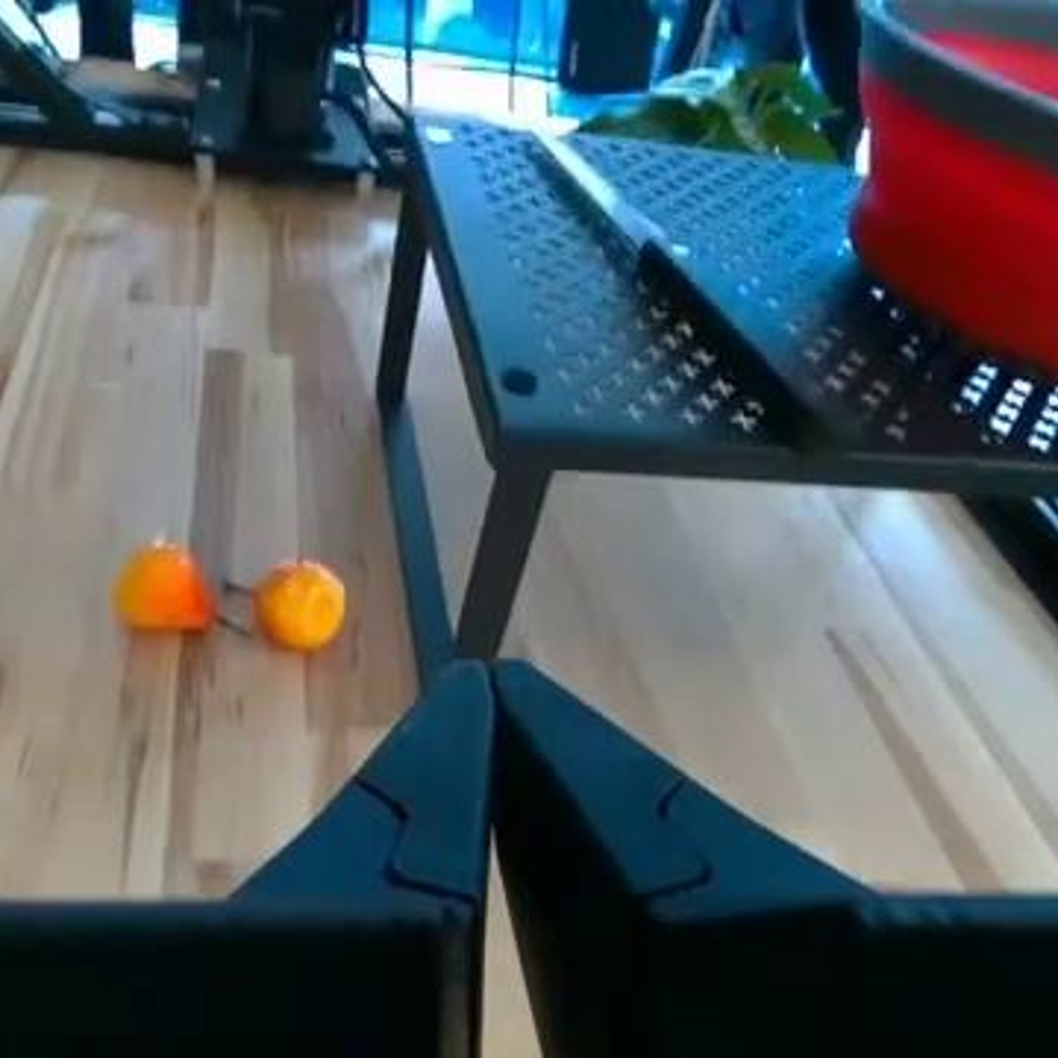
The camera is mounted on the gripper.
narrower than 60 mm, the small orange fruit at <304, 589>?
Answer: yes
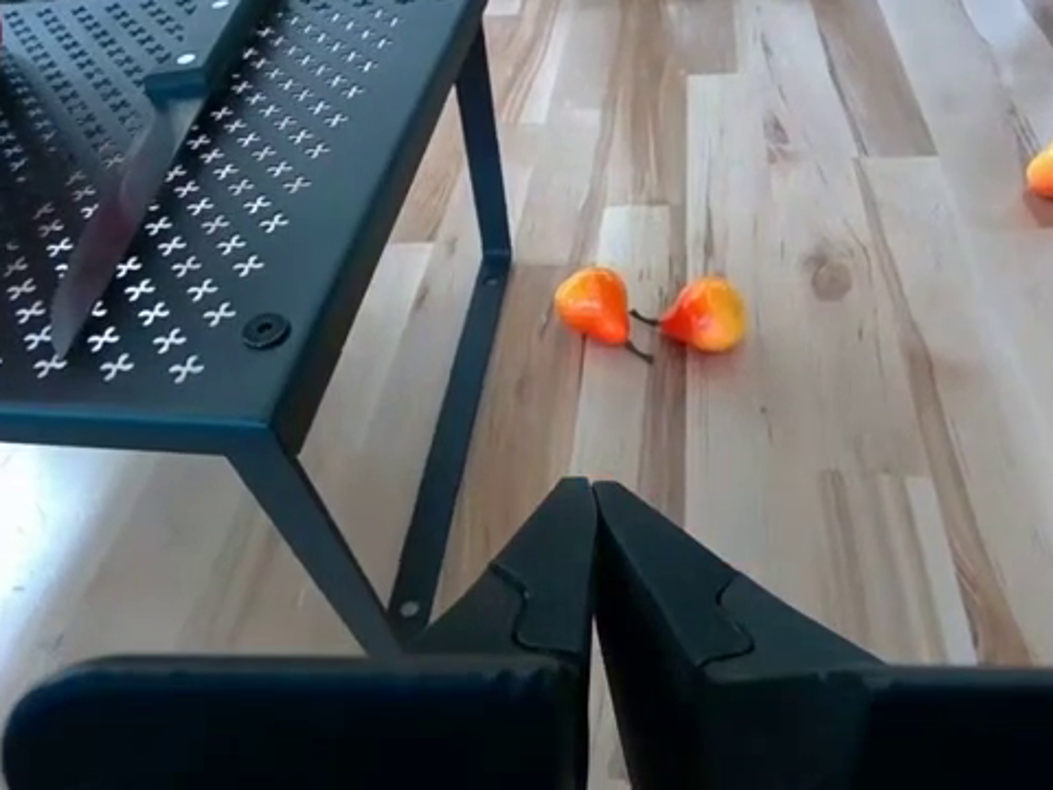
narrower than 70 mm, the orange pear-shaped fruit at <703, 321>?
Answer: yes
